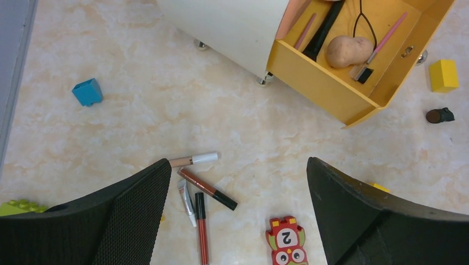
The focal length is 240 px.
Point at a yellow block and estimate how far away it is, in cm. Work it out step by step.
Pixel: (443, 71)
Endpoints: (441, 59), (446, 92)
Size in pixels = sqrt((446 - 441)^2 + (92 - 59)^2) = 33 px
Real size ≈ 5.6 cm
Distance from the camera = focal length * real size / size in pixels = 240 * 5.6 / 33 = 40.7 cm
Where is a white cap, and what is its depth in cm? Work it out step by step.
Pixel: (207, 157)
Endpoints: (192, 160), (218, 155)
Size in pixels = sqrt((218 - 192)^2 + (160 - 155)^2) = 26 px
Real size ≈ 4.1 cm
Distance from the camera = focal length * real size / size in pixels = 240 * 4.1 / 26 = 37.8 cm
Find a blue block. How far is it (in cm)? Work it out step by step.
Pixel: (87, 92)
Endpoints: (83, 82), (92, 104)
Size in pixels = sqrt((92 - 83)^2 + (104 - 82)^2) = 24 px
Real size ≈ 3.6 cm
Distance from the camera = focal length * real size / size in pixels = 240 * 3.6 / 24 = 36.0 cm
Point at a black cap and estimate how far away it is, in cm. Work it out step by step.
Pixel: (199, 195)
Endpoints: (200, 192), (200, 218)
Size in pixels = 218 - 192 = 26 px
Real size ≈ 3.8 cm
Distance from the camera = focal length * real size / size in pixels = 240 * 3.8 / 26 = 35.1 cm
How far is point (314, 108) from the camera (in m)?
0.40
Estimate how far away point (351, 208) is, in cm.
9.0
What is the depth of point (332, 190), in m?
0.11
